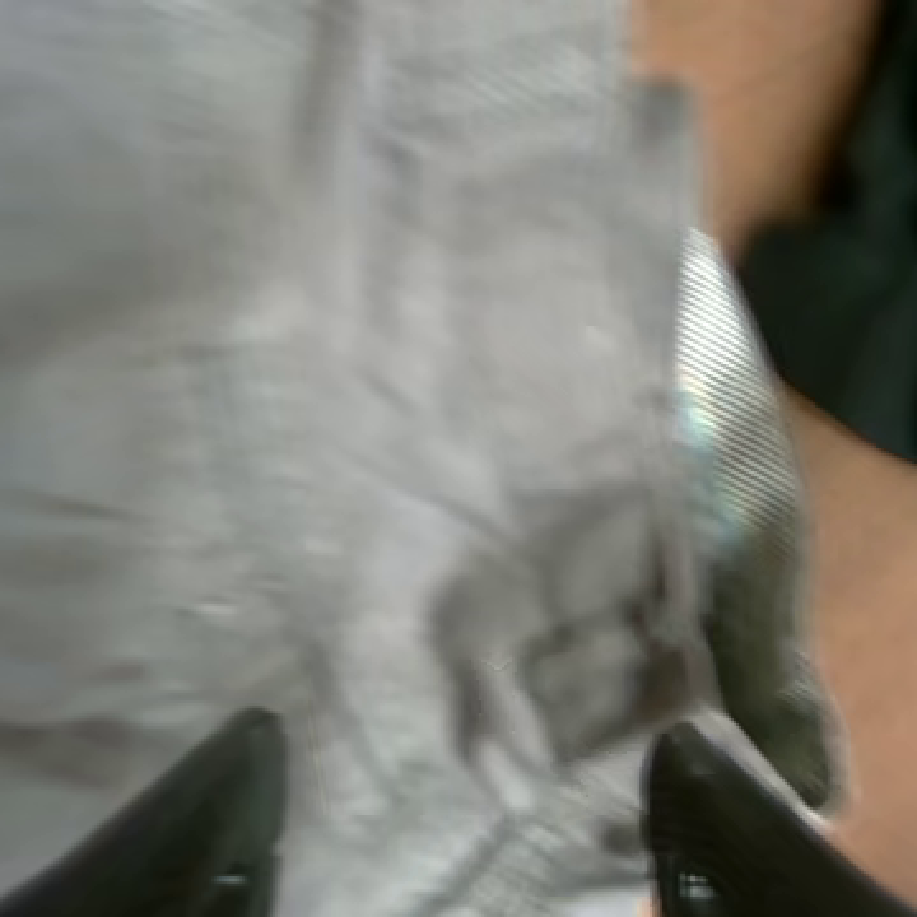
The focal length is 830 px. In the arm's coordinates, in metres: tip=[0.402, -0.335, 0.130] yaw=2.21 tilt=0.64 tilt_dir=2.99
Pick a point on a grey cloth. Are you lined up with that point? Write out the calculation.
Grey cloth: pixel (171, 424)
Spot straight below the gripper: (223, 576)
Error right in the image: about -0.013 m
Error up in the image: about 0.040 m
Image right, in the arm's axes = (cos(yaw), sin(yaw)) = (cos(2.21), sin(2.21)) = (-0.597, 0.803)
Image up, in the arm's axes = (-sin(yaw), cos(yaw)) = (-0.803, -0.597)
Move = error right * image right + error up * image up = -0.013 * (-0.597, 0.803) + 0.040 * (-0.803, -0.597) = (-0.024, -0.034) m
New position = tip + move = (0.402, -0.335) + (-0.024, -0.034) = (0.378, -0.369) m
Length of the move = sqrt((-0.024)^2 + (-0.034)^2) = 0.042 m
Lined up (within 0.02 m)? 0.042 >= 0.02, so no
